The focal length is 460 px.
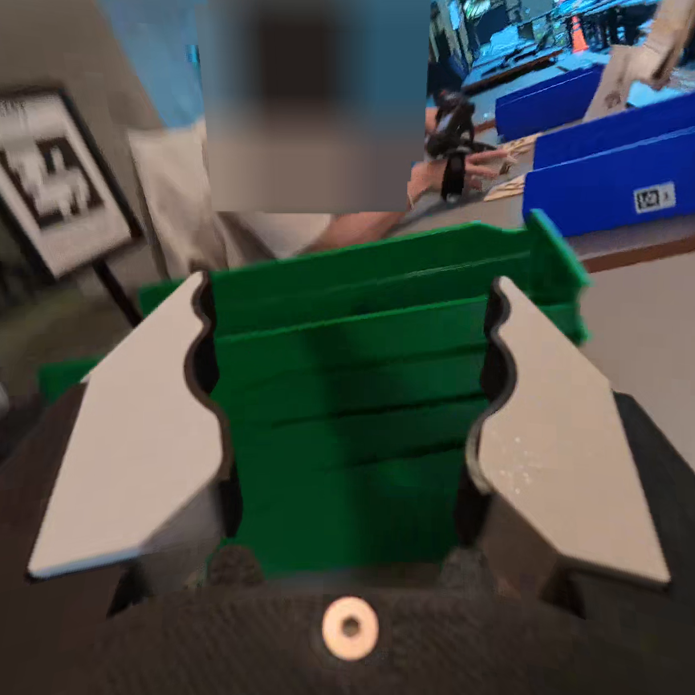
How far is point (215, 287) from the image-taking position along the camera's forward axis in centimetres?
32.4

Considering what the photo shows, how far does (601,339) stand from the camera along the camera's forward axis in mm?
426

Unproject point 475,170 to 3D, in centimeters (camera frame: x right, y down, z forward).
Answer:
(25.6, -35.7, 88.1)

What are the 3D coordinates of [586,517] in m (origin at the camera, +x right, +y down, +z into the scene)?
(0.034, 0.024, 0.067)

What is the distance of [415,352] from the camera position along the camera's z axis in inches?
8.34

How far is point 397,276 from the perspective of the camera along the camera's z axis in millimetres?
300

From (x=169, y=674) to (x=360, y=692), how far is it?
0.019 metres

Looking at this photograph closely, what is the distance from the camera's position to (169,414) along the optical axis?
0.083m

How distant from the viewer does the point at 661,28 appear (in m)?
0.823

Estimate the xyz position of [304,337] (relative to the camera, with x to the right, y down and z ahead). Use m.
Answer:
(-0.019, -0.006, 0.214)

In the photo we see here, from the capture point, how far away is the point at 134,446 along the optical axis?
7.7 cm

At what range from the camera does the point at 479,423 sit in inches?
3.17

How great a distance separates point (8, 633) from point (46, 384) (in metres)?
0.243

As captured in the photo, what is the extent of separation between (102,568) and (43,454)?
0.025m

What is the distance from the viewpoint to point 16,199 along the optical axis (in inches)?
28.19
